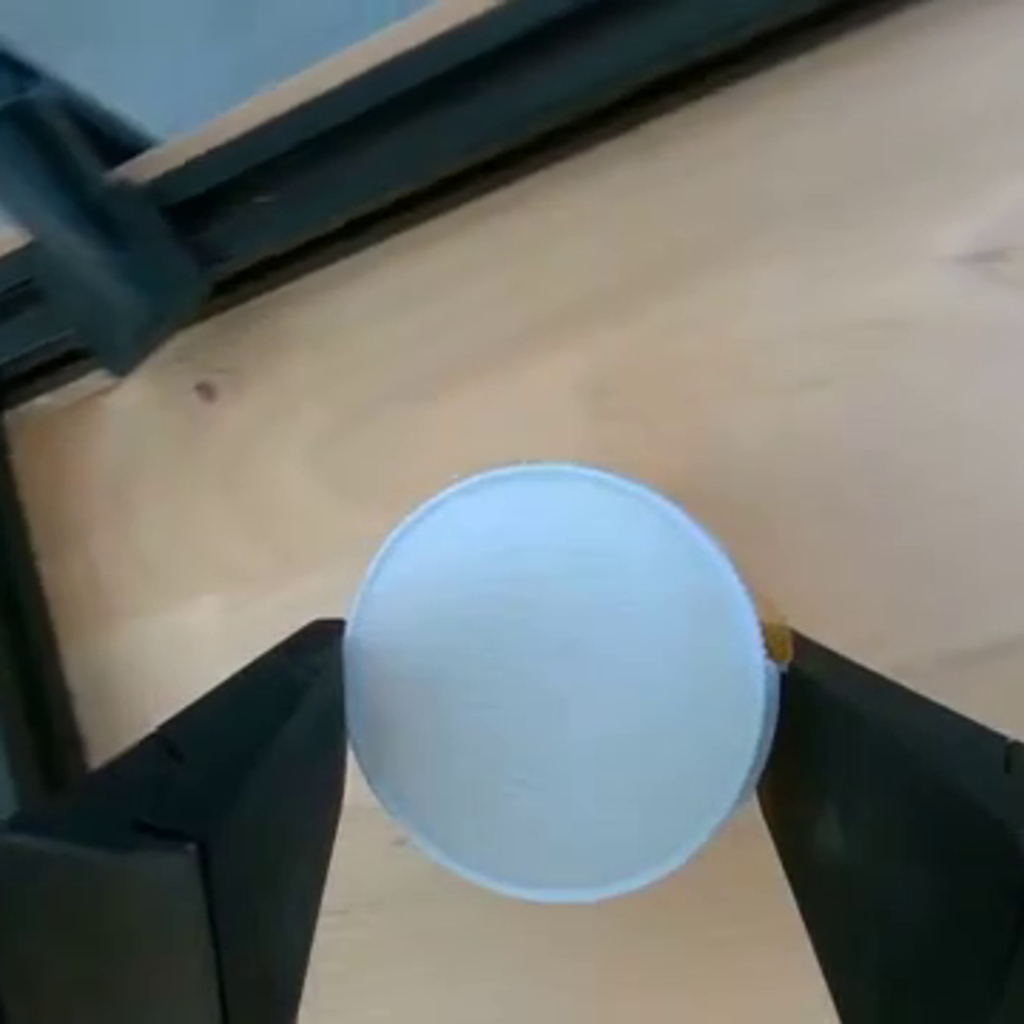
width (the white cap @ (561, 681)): 4.4cm.
